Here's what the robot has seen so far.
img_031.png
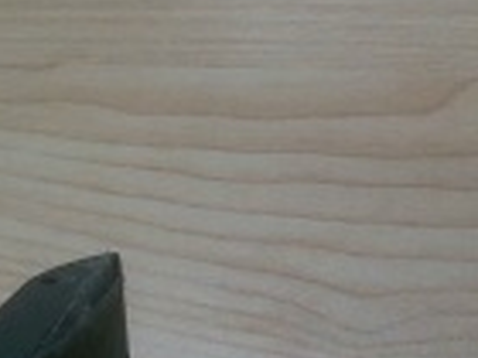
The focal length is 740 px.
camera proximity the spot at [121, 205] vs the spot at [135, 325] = spot at [135, 325]
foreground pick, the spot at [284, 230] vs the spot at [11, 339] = spot at [11, 339]
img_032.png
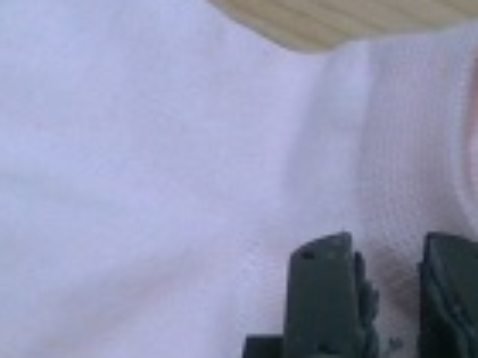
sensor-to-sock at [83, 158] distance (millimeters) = 129
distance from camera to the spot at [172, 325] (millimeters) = 101
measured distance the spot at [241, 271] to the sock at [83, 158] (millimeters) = 40
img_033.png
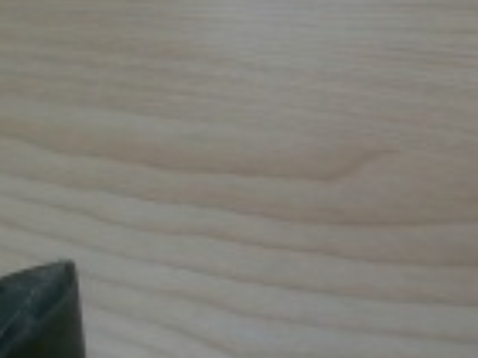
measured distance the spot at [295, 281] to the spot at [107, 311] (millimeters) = 45
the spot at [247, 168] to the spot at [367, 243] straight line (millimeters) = 43
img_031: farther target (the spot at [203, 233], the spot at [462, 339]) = spot at [203, 233]
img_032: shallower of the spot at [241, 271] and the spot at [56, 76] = spot at [241, 271]
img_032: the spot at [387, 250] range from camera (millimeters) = 94
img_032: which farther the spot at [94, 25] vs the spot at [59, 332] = spot at [94, 25]
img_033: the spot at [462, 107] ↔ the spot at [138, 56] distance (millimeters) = 108
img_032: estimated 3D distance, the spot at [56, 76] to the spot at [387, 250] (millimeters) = 76
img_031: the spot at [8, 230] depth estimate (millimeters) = 207
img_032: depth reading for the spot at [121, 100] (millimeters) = 135
